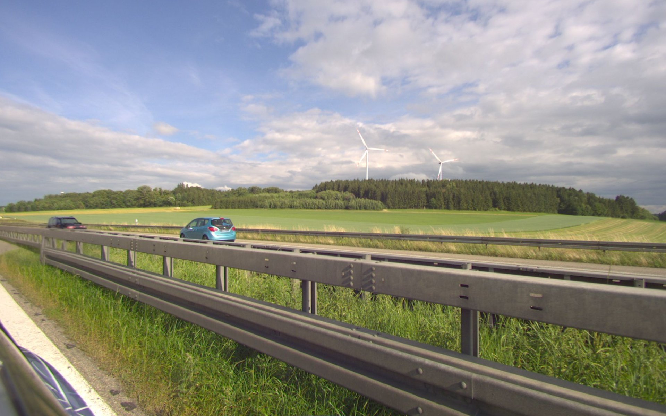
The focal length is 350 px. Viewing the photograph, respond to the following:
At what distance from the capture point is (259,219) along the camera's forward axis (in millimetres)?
17510

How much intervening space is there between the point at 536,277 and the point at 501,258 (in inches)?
196

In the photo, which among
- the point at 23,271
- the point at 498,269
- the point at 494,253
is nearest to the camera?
the point at 23,271

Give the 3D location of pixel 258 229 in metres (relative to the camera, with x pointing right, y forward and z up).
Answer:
(-3.40, 17.06, -1.10)

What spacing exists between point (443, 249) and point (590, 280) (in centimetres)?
752

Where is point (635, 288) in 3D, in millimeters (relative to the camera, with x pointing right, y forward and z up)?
(6646, 7470, -1722)

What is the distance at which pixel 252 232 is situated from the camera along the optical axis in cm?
1692

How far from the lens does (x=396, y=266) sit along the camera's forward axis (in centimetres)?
1123

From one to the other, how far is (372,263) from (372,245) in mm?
6361

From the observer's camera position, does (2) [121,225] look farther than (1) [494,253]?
Yes

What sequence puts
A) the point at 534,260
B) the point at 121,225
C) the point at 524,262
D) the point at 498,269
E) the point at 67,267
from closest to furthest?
the point at 67,267 < the point at 498,269 < the point at 524,262 < the point at 534,260 < the point at 121,225

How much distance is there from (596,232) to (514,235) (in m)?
2.84

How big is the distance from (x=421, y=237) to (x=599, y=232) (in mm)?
6864

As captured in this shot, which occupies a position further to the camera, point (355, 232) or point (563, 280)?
point (355, 232)

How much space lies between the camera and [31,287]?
6741 mm

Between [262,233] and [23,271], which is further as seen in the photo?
[262,233]

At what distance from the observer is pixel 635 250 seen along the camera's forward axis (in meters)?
11.7

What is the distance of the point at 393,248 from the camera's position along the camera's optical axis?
1746 centimetres

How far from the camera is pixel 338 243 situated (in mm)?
20125

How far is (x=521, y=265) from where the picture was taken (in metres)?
11.0

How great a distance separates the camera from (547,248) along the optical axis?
44.4 feet

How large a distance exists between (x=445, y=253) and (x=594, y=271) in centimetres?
629

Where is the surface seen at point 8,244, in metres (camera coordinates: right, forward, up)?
(-11.35, 12.32, -1.30)
